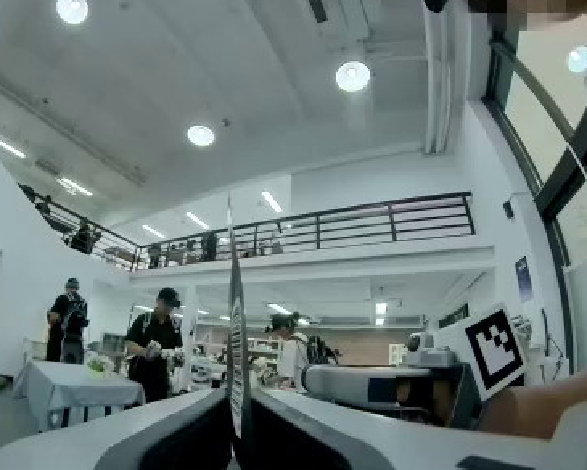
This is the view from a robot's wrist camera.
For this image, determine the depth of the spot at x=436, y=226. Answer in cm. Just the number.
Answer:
474.8
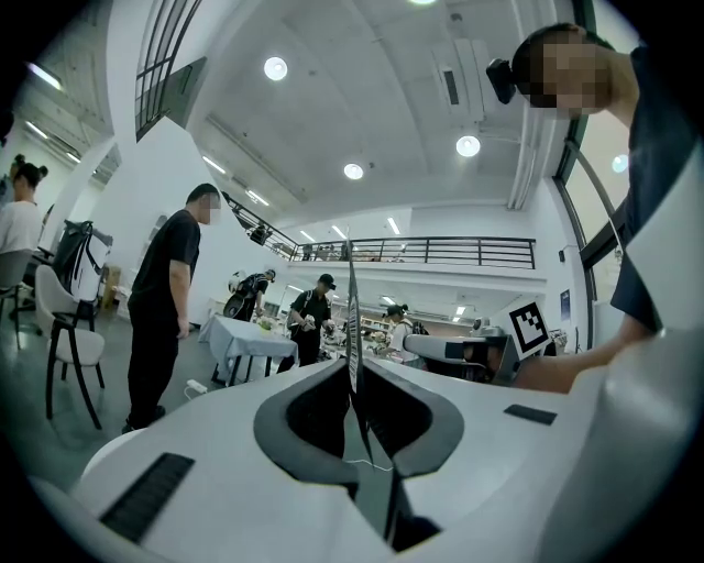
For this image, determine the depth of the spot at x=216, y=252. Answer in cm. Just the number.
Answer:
331.2
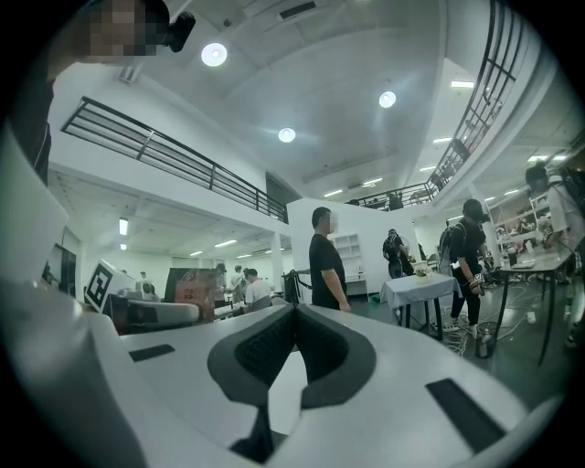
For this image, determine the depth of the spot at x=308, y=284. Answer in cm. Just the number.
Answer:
365.3
